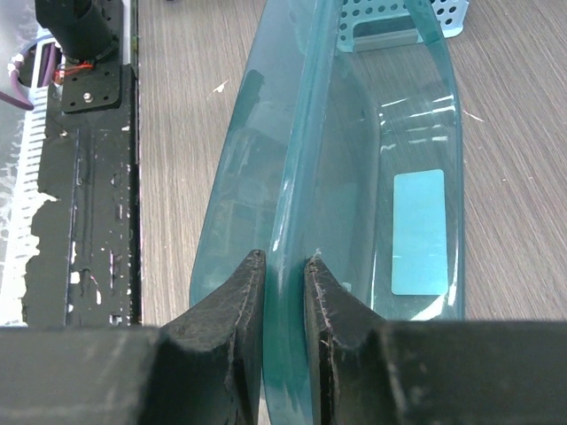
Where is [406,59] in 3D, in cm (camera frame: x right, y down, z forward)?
(12.3, -15.3, 38.0)

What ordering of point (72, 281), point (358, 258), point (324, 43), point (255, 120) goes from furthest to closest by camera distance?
point (72, 281) > point (358, 258) > point (255, 120) > point (324, 43)

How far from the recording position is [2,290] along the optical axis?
1.222 feet

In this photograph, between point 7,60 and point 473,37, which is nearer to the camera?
point 473,37

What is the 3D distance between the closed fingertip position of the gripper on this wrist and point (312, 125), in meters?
0.06

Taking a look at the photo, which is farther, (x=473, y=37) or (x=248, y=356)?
(x=473, y=37)

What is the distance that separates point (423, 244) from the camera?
0.35m

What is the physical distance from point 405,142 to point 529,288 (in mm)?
178

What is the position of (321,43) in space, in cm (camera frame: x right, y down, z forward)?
(1.6, -7.2, 16.4)

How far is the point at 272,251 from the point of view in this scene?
0.432ft

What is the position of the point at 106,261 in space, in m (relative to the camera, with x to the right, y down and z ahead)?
(-0.174, 0.049, 0.380)

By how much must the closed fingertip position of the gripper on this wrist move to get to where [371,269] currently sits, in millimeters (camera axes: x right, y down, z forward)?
(80, 32, 198)

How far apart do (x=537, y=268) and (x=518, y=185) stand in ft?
0.29

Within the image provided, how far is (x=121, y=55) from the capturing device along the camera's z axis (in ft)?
1.63

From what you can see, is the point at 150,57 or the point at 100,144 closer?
the point at 100,144

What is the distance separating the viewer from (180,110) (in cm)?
45.6

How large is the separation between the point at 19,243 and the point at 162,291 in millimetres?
165

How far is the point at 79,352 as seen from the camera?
0.109 ft

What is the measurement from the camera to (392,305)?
1.095ft

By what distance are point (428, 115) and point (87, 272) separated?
375 mm

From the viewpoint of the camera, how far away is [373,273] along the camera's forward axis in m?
0.35

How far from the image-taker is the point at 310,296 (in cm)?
10.8

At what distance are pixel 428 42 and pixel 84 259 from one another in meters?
0.40

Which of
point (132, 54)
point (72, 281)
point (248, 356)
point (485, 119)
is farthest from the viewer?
point (132, 54)

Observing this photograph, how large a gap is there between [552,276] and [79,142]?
50.8 cm

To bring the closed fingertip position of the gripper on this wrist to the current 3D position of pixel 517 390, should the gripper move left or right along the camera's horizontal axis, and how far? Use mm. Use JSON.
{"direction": "right", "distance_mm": 18}

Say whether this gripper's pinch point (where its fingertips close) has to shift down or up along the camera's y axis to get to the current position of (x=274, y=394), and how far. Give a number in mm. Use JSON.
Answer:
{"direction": "down", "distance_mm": 40}
